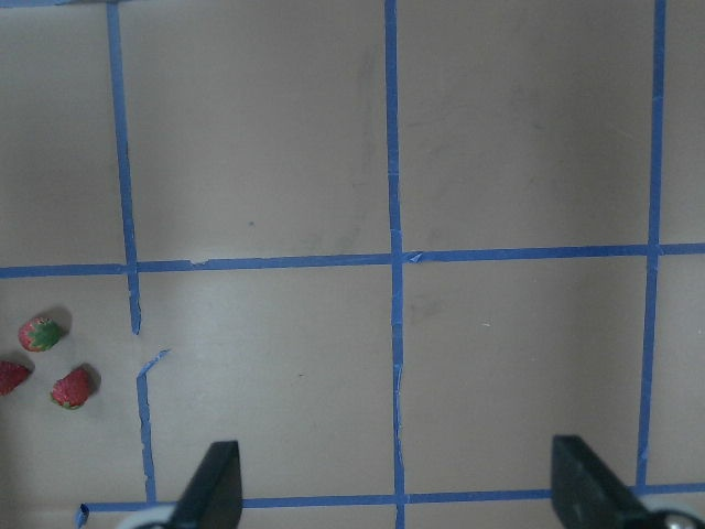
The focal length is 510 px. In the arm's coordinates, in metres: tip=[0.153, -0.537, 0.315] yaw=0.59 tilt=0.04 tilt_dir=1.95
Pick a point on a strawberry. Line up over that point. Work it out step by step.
Strawberry: at (72, 390)
Where the gripper would land: (368, 306)
Offset right in the picture ≈ -0.269 m
Offset up in the picture ≈ -0.066 m
Picture right, in the arm's axes = (cos(yaw), sin(yaw)) = (cos(0.59), sin(0.59)) = (0.831, 0.556)
Picture up, in the arm's axes = (-sin(yaw), cos(yaw)) = (-0.556, 0.831)
Move = offset right × picture right + offset up × picture up = -0.269 × (0.831, 0.556) + (-0.066) × (-0.556, 0.831) = (-0.187, -0.204) m
New position = tip + move = (0.153, -0.537) + (-0.187, -0.204) = (-0.034, -0.741) m
Distance to move = √((-0.187)² + (-0.204)²) = 0.277 m
Lined up already (within 0.02 m)? 0.277 ≥ 0.02, so no
